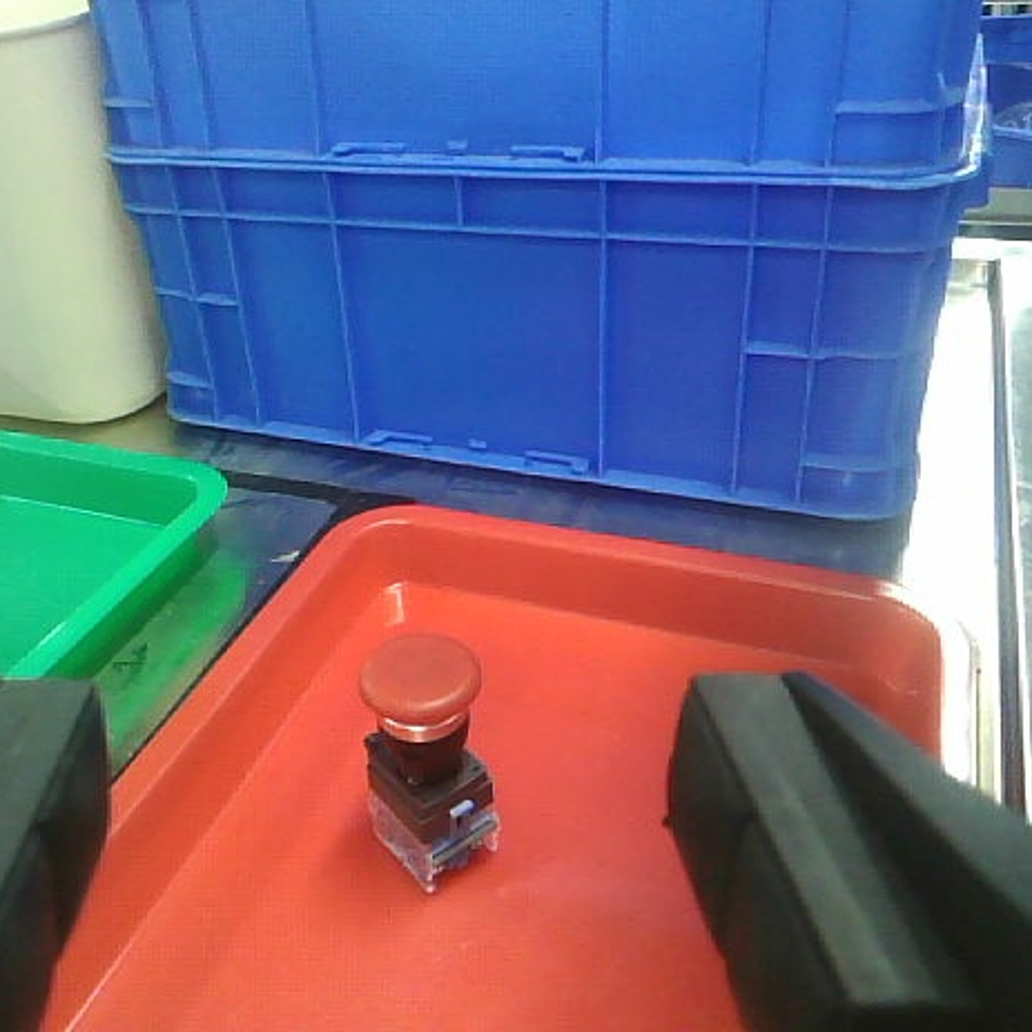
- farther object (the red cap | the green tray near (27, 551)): green tray
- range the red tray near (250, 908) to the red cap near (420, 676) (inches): 4
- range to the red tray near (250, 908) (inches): 14
